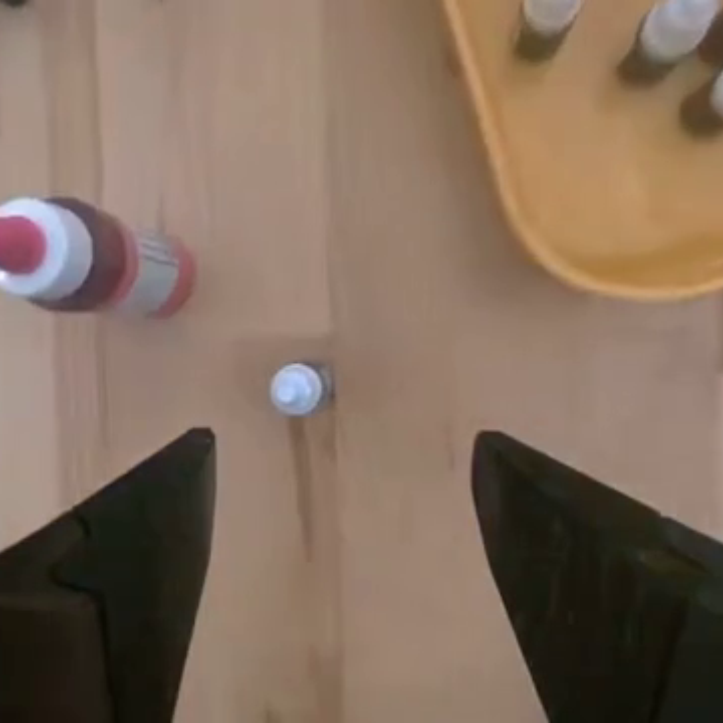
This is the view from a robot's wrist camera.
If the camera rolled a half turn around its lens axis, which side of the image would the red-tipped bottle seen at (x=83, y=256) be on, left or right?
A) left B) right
B) right
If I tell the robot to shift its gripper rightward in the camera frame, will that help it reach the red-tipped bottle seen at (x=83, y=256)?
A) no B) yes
A) no
